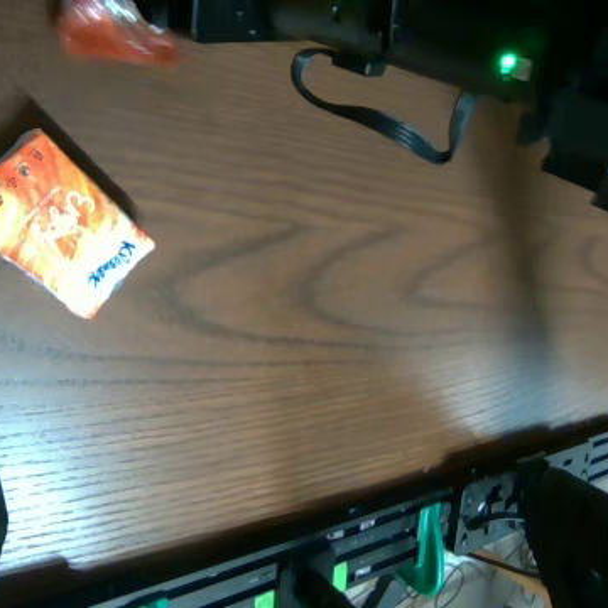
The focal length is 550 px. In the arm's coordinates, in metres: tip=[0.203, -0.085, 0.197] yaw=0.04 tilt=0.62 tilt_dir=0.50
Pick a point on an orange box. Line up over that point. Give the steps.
Orange box: at (36, 210)
Where the gripper would land: (28, 301)
Offset right in the picture ≈ 0.000 m
Offset up in the picture ≈ 0.045 m
Picture right, in the arm's axes = (cos(yaw), sin(yaw)) = (cos(0.04), sin(0.04)) = (0.999, 0.040)
Picture up, in the arm's axes = (-sin(yaw), cos(yaw)) = (-0.040, 0.999)
Move = offset right × picture right + offset up × picture up = 0.000 × (0.999, 0.040) + 0.045 × (-0.040, 0.999) = (-0.002, 0.045) m
Goal = tip + move = (0.203, -0.085) + (-0.002, 0.045) = (0.201, -0.040) m
Length of the move = √((-0.002)² + 0.045²) = 0.045 m
Already lined up (within 0.02 m)? 0.045 ≥ 0.02, so no
